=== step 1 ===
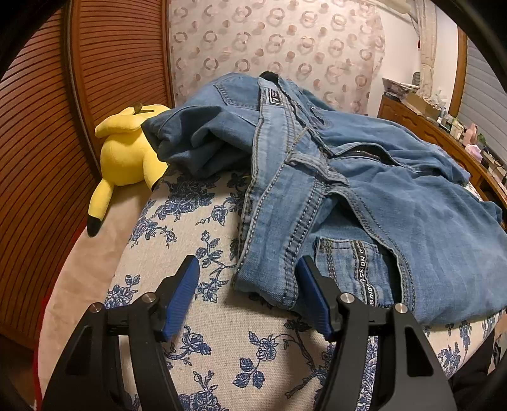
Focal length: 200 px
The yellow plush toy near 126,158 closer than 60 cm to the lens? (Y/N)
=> Y
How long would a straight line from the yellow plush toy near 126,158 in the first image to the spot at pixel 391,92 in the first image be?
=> Around 232.2 cm
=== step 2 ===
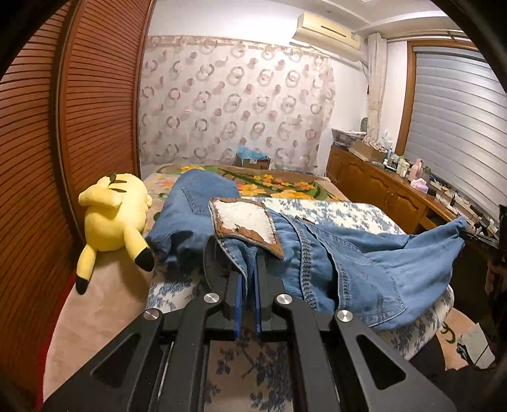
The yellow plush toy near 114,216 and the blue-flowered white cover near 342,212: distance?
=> Around 66.0 cm
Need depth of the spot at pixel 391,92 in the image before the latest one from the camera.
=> Around 133.0 cm
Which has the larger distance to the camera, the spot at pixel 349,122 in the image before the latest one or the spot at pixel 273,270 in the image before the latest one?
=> The spot at pixel 349,122 in the image before the latest one
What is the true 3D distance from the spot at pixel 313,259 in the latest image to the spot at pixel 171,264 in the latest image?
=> Around 20.8 cm
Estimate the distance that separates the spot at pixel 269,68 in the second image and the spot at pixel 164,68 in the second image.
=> Around 108.1 cm
